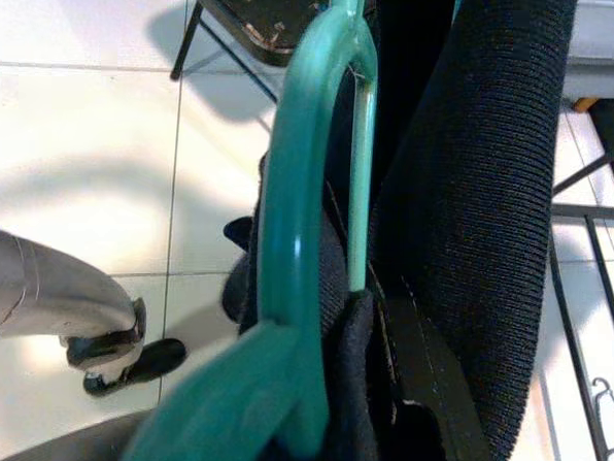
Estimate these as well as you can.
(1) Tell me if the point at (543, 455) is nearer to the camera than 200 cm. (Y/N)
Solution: Y
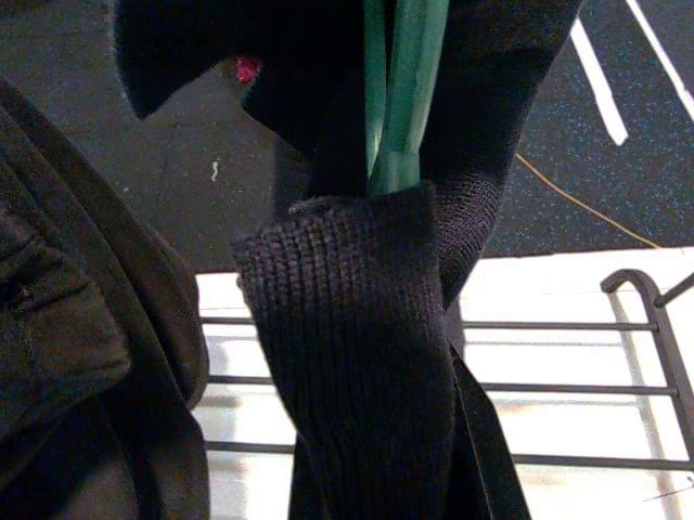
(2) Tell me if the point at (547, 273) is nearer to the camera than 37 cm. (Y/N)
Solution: N
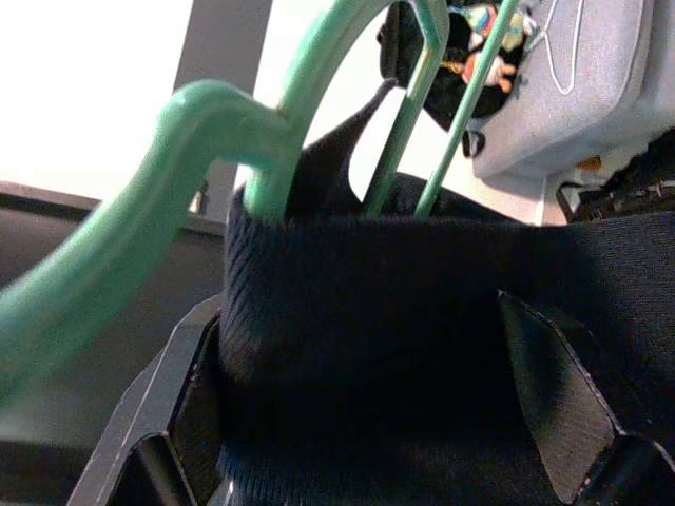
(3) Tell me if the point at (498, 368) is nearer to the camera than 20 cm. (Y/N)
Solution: Y
